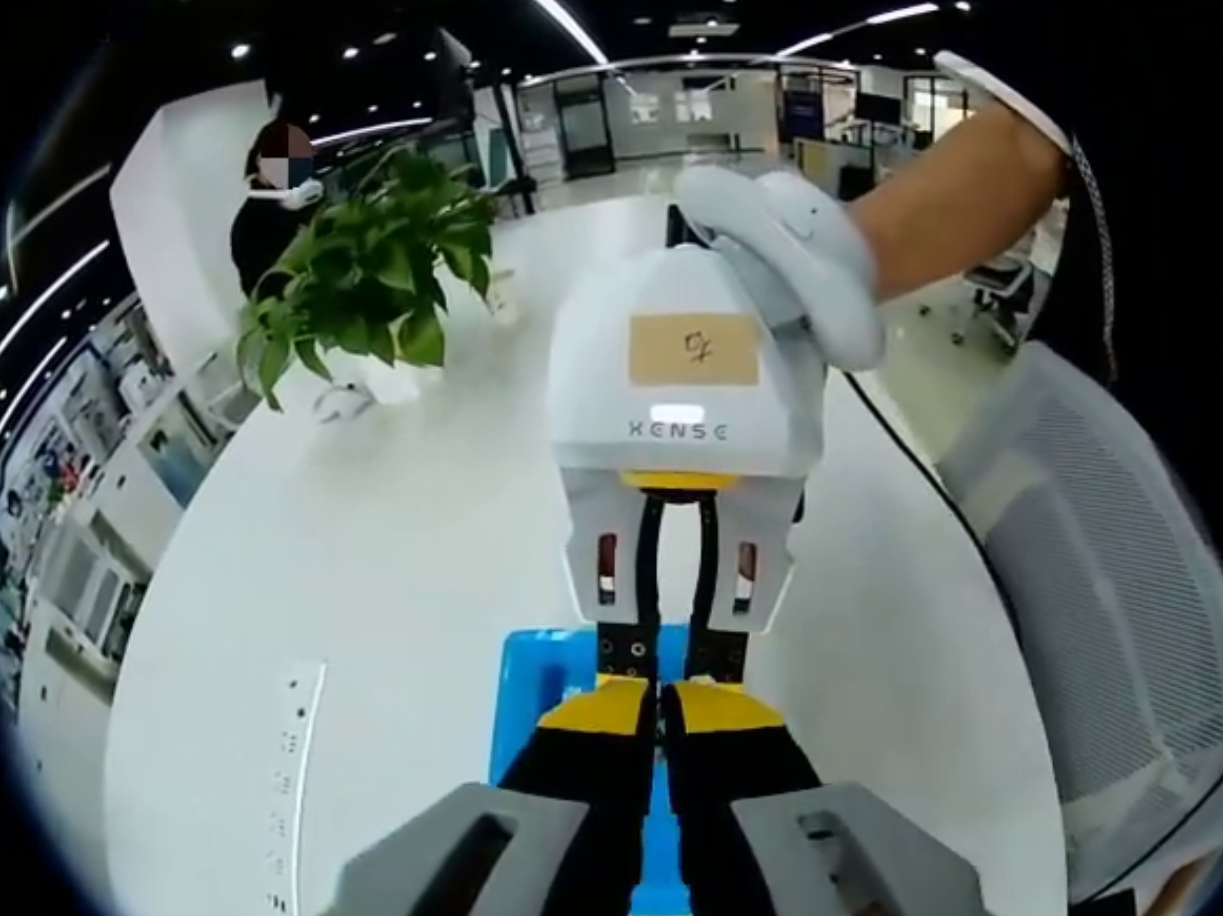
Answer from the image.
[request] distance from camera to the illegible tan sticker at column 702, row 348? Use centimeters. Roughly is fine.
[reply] 8 centimeters
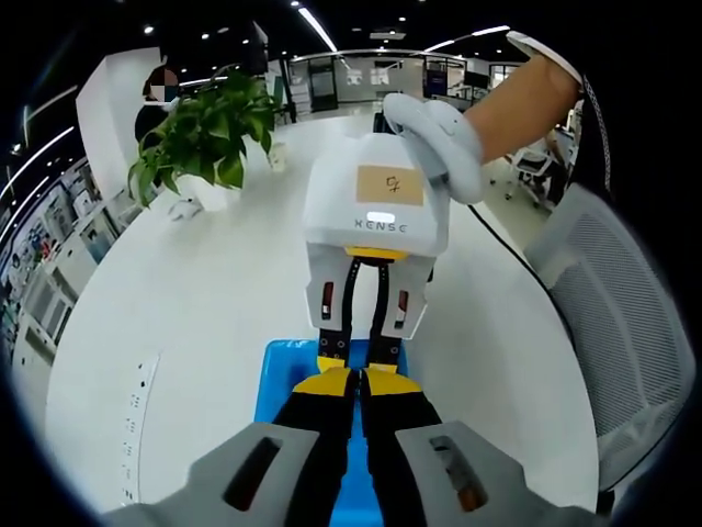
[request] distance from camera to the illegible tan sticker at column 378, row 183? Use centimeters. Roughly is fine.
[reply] 8 centimeters
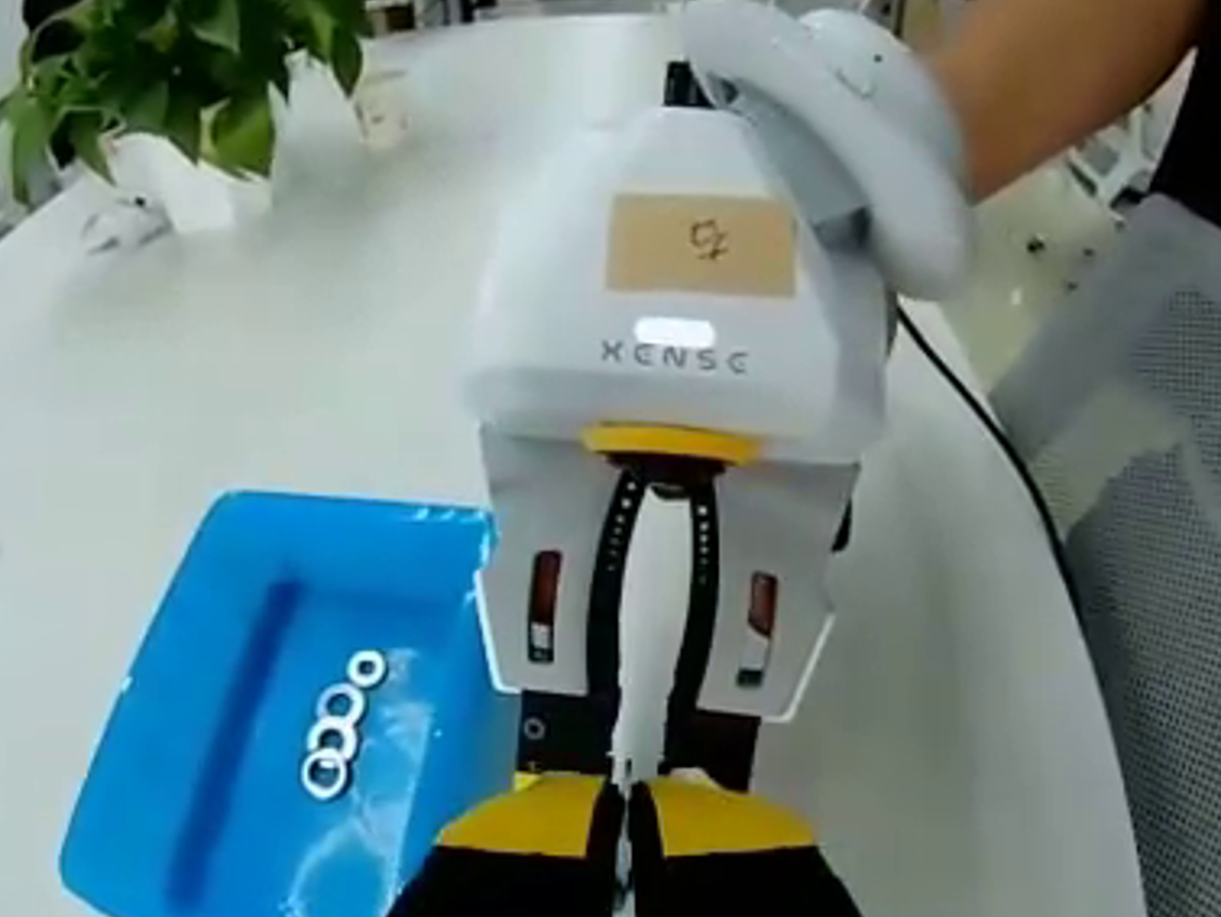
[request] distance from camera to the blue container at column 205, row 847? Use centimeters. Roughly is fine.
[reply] 19 centimeters
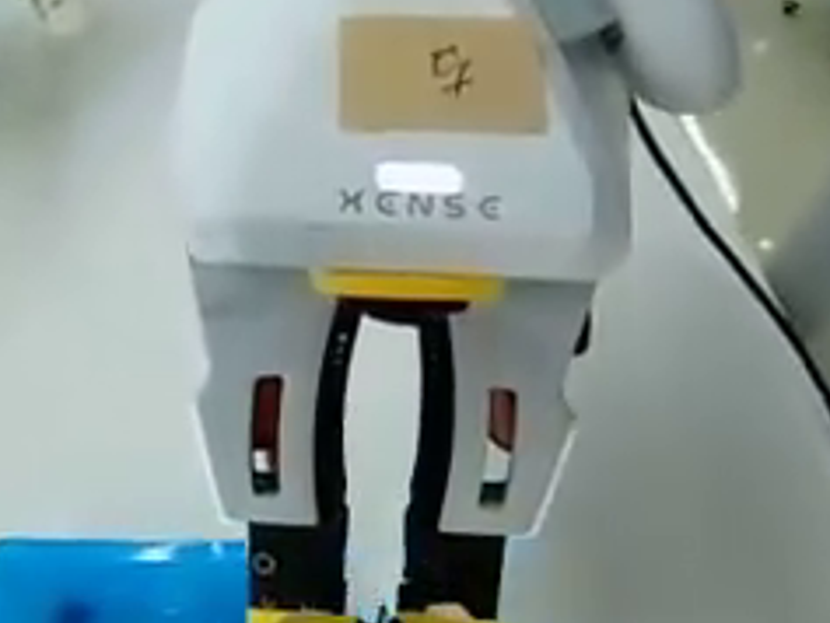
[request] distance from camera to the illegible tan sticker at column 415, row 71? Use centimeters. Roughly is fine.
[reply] 9 centimeters
